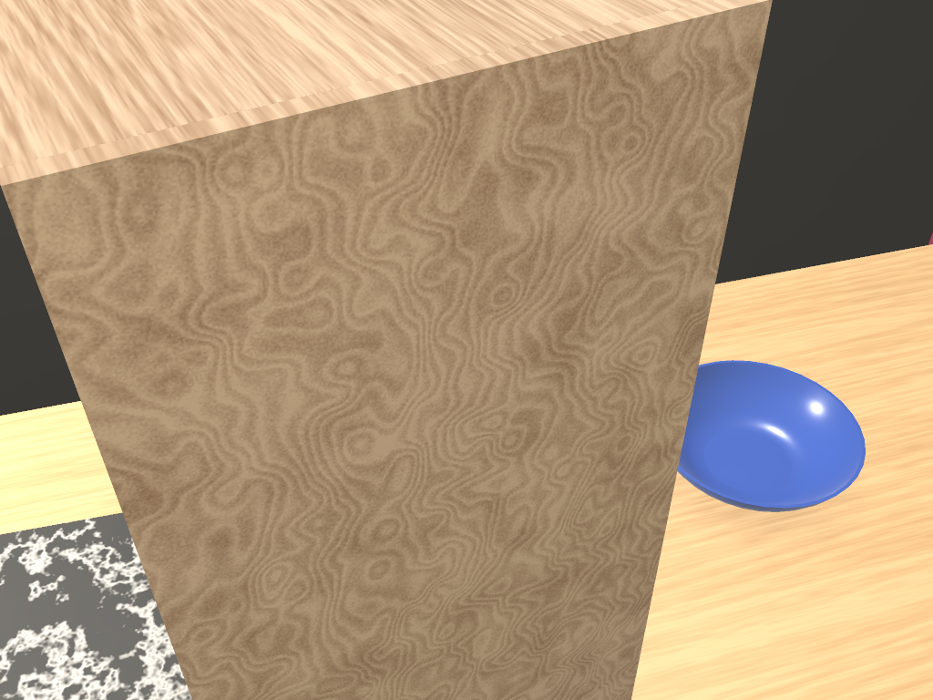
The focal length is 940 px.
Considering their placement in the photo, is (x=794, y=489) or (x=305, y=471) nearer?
(x=305, y=471)

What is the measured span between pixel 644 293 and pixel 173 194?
19.8 centimetres

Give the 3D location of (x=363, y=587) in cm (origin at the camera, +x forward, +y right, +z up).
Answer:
(39.6, -4.4, -10.1)

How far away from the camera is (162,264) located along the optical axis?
10.32 inches

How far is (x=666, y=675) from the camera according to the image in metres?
0.688

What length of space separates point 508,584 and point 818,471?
47.1 centimetres

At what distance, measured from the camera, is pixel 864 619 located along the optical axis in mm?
724

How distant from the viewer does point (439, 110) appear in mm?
279

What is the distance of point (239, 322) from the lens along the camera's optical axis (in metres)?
0.286

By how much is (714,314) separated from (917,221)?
1.785ft

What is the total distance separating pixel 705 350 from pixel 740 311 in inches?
3.28

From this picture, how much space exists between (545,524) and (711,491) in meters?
0.366

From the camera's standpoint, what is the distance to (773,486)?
32.40 inches

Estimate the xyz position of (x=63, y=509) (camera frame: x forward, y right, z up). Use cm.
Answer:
(81.4, -35.1, -13.8)

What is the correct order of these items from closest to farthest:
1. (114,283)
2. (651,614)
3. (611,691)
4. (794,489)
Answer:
(114,283) → (611,691) → (651,614) → (794,489)

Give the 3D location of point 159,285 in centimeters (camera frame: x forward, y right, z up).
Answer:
(26.5, -8.7, 1.8)

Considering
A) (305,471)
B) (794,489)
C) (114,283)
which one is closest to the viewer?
(114,283)

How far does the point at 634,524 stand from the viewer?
484 millimetres

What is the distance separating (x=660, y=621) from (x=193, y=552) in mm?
482

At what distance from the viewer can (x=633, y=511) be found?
1.560ft

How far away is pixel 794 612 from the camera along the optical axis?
72.9 centimetres

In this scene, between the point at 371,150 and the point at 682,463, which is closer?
the point at 371,150
